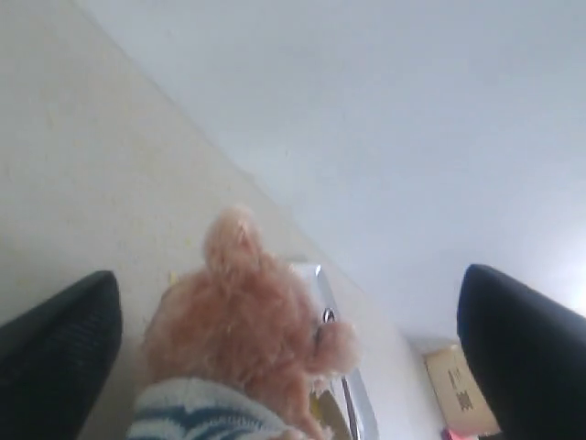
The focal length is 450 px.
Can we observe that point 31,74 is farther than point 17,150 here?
Yes

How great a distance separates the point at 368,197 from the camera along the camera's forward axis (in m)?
0.663

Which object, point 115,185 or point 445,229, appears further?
point 445,229

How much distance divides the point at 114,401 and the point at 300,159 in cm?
37.3

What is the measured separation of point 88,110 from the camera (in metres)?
0.358

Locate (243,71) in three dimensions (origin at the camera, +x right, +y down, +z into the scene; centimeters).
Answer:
(-5.0, -13.1, 46.4)

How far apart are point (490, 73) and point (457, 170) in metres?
0.167

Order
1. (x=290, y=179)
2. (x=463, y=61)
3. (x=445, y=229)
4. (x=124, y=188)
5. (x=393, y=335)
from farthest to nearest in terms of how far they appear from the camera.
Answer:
1. (x=393, y=335)
2. (x=445, y=229)
3. (x=290, y=179)
4. (x=463, y=61)
5. (x=124, y=188)

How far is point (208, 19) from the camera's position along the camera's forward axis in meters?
0.415

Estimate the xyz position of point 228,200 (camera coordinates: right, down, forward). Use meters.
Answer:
(-0.074, 0.001, 0.531)

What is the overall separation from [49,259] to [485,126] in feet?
1.650

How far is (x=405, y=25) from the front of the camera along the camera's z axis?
1.437 feet

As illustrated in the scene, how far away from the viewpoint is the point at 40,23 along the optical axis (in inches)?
13.68

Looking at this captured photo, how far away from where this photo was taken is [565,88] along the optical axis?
527 mm

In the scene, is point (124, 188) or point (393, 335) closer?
point (124, 188)

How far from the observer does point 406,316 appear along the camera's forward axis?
1.064 metres

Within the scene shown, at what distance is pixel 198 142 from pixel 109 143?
0.517 ft

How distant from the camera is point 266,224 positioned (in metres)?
0.613

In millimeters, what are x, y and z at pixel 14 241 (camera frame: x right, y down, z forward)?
(-153, 23, 252)

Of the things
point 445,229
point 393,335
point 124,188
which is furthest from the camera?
point 393,335

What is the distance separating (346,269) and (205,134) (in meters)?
0.422

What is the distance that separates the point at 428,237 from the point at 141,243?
0.552 m

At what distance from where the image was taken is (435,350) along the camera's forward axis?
1327 mm
